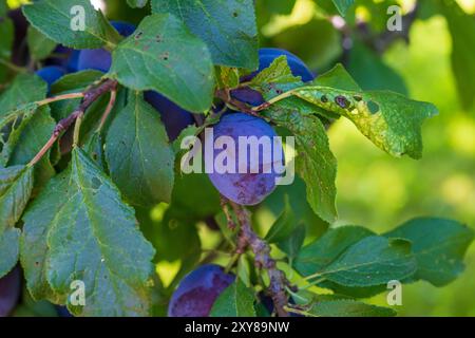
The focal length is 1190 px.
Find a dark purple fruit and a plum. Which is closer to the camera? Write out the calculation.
Dark purple fruit: pixel (198, 292), depth ≈ 59.3 cm
Plum: pixel (252, 175), depth ≈ 51.8 cm
Compare the depths: 51.8 < 59.3
Closer to the camera: plum
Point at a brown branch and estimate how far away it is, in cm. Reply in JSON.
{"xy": [263, 260], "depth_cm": 57.5}
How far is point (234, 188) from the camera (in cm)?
52.1
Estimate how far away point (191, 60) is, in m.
0.478
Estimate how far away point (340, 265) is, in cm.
59.2
